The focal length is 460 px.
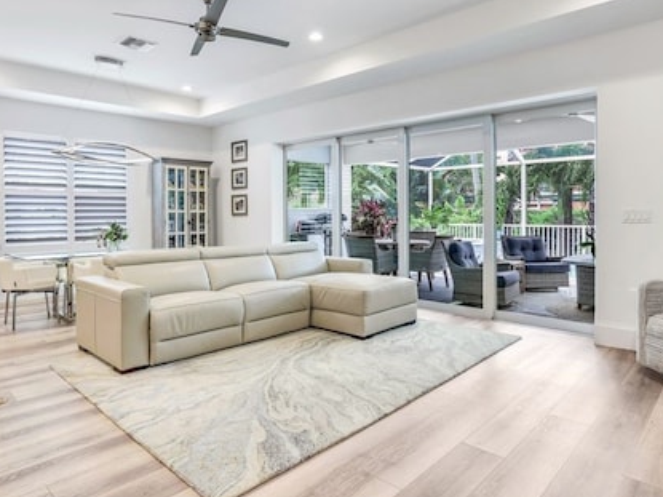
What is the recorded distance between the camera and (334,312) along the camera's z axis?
440cm

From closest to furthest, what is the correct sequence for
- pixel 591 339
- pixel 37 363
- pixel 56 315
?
pixel 37 363 → pixel 591 339 → pixel 56 315

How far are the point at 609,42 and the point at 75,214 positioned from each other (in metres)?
6.93

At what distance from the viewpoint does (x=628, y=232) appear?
3986mm

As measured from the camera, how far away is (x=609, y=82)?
3971 mm

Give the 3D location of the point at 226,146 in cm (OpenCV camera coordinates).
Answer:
(-186, -182, 799)

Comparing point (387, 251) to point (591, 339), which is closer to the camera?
point (591, 339)

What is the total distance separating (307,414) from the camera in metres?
2.71

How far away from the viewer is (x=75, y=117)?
6.65 m

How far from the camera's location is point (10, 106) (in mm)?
6063

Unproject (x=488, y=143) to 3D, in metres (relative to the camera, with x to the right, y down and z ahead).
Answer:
(1.71, -1.16, 4.98)

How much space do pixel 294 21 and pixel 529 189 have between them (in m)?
3.00

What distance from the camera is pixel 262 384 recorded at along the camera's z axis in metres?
3.14

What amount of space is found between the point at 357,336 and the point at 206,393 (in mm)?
1618

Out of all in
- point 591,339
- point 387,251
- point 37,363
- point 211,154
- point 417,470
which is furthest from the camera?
point 211,154

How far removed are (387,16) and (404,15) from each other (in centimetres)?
17

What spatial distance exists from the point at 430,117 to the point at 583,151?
1.66m

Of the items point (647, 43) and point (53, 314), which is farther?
point (53, 314)

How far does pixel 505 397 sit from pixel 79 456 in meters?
2.45

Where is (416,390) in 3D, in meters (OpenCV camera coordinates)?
(0.55, 0.92, 3.05)

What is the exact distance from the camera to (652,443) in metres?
2.41

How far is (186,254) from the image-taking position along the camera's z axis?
14.1ft

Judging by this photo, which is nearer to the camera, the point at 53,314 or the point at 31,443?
the point at 31,443
